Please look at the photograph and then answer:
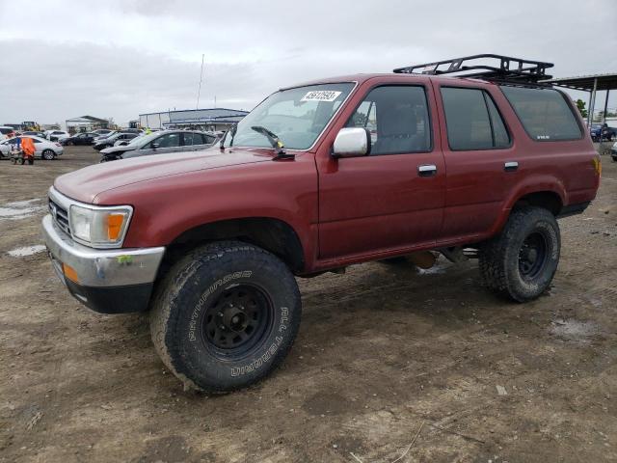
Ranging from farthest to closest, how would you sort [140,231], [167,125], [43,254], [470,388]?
[167,125] > [43,254] > [470,388] > [140,231]

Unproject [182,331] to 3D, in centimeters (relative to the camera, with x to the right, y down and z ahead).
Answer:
(-72, 57, 277)

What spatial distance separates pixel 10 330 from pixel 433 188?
3508mm

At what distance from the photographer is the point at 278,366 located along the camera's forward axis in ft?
10.6

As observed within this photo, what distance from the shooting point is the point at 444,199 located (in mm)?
3758

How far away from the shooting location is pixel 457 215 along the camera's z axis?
3.89 meters

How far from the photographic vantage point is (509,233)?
429cm

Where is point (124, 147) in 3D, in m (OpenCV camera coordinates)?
(-5.78, -2.65, 15.30)

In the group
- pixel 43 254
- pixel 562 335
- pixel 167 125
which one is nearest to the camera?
pixel 562 335

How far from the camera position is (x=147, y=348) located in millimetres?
3600

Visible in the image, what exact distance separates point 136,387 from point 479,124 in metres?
3.30

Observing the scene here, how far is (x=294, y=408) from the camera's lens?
2.86 m

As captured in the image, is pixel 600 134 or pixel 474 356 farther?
pixel 600 134

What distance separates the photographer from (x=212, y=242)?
3.02m

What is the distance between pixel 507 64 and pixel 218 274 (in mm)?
3488

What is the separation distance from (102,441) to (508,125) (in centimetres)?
386

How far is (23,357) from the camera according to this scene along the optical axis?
3.45 metres

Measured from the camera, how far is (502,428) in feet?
8.73

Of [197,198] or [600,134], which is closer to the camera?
[197,198]

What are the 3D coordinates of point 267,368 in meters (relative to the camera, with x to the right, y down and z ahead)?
(-0.26, 0.88, 3.11)

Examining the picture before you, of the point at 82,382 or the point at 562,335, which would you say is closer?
the point at 82,382

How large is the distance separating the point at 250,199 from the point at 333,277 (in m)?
2.66

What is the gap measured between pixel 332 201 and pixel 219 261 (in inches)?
33.8
